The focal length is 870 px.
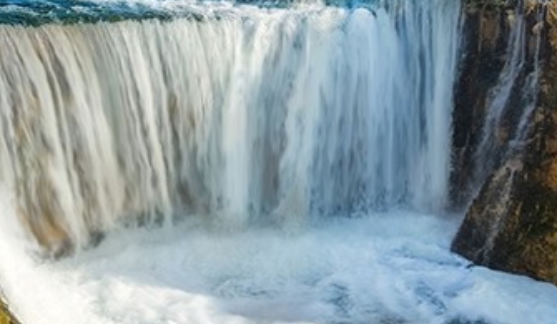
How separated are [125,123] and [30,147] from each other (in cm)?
163

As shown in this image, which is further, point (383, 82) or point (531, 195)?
point (383, 82)

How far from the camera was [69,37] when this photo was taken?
13.1 metres

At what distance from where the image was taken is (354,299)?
1142 centimetres

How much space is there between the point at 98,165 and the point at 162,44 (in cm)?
238

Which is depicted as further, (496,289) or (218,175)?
(218,175)

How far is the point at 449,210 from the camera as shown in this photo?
564 inches

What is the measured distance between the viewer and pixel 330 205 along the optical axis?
14605 millimetres

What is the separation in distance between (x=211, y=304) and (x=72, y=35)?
192 inches

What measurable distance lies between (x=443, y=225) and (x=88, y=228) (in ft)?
18.3

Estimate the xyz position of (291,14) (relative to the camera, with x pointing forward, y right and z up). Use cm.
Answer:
(1521, 23, 261)

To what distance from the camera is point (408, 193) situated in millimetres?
14691

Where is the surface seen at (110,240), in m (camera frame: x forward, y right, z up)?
(12.74, -2.46, -1.14)

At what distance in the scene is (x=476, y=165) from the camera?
14099 millimetres

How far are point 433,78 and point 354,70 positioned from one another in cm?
133

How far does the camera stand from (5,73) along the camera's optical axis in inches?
485

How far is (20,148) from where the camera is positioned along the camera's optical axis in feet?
39.6

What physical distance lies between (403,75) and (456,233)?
9.84 feet

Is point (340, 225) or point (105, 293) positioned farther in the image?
point (340, 225)

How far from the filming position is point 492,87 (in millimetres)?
13919

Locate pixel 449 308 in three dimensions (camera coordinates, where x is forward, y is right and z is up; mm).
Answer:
(11344, 2219, -1894)
